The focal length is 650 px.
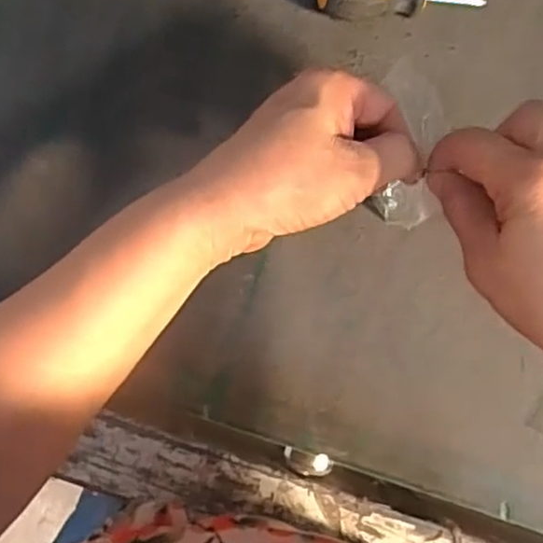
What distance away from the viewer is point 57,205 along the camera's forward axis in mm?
383

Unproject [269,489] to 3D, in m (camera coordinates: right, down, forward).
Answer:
(-0.001, 0.134, 0.398)

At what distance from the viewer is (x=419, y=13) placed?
388mm

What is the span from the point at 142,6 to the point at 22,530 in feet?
1.85

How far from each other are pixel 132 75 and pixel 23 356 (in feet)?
0.65

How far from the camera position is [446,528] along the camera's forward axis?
1.339ft

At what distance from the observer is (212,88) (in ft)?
1.28

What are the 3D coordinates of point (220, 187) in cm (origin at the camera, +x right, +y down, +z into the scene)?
(-2.1, -3.5, 27.1)

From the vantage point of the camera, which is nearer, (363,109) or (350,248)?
(363,109)

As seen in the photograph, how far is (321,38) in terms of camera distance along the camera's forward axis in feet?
1.29

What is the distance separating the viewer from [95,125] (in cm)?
38.2

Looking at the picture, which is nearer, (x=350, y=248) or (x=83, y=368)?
(x=83, y=368)

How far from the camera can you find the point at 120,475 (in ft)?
1.29

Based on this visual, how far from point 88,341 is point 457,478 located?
0.26 m

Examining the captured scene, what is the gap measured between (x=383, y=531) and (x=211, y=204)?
25.1 centimetres

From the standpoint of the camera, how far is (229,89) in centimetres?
39.1

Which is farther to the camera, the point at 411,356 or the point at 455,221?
the point at 411,356

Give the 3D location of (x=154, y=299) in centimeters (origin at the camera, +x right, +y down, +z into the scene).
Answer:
(-4.9, 1.2, 27.2)

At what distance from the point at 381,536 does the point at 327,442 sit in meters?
0.07

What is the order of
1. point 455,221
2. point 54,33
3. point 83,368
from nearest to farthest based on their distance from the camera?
point 83,368 < point 455,221 < point 54,33

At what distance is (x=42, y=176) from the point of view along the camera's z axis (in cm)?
38.1

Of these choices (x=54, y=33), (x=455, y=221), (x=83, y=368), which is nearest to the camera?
(x=83, y=368)

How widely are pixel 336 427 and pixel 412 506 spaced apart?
0.302ft
